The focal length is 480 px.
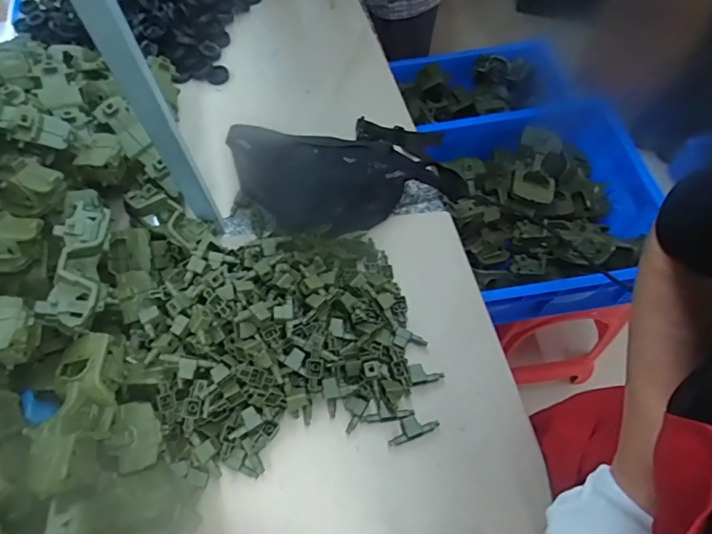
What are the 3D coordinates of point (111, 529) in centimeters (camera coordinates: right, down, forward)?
(-26.1, 28.0, 50.0)

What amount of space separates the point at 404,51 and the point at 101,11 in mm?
1130

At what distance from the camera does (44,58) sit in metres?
0.848

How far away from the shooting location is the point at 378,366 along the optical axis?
0.633 metres

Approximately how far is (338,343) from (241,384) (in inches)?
5.36

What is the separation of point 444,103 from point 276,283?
0.885 metres

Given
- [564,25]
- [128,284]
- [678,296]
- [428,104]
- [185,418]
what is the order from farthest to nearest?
[564,25] → [428,104] → [128,284] → [185,418] → [678,296]

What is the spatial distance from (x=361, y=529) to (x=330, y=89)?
75.5 cm

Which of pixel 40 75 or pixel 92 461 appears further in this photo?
pixel 40 75

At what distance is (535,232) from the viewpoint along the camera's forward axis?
93.9cm

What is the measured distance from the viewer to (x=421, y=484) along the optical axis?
59.5cm

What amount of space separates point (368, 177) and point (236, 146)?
0.202 meters

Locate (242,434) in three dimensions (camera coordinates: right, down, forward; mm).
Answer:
(-142, 208, 595)

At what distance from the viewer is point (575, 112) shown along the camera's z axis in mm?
953

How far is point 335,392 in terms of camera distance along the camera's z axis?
0.615 m

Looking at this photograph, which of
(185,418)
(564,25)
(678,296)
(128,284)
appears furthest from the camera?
(564,25)

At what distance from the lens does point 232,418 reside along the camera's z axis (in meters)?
0.603

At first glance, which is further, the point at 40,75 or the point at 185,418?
the point at 40,75

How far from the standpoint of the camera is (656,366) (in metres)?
0.367

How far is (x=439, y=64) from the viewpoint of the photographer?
4.212 ft

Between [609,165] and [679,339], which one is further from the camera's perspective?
[609,165]

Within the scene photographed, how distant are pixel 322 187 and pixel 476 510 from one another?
46.1 centimetres

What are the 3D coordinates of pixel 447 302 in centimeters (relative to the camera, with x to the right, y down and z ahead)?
(12.9, 5.1, 70.2)
